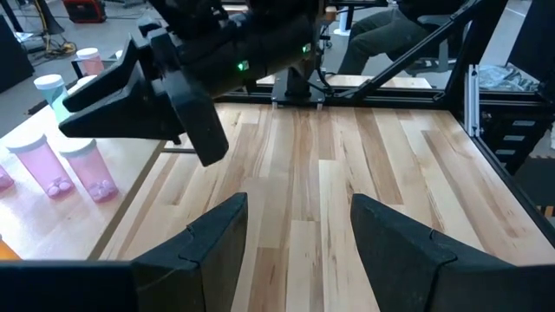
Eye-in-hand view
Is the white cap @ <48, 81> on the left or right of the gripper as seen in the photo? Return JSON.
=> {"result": "left"}
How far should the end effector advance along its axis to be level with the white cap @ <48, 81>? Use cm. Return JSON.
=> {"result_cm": 23.8}
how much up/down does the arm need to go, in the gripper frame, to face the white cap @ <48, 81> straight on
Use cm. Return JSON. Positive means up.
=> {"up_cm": 2.8}
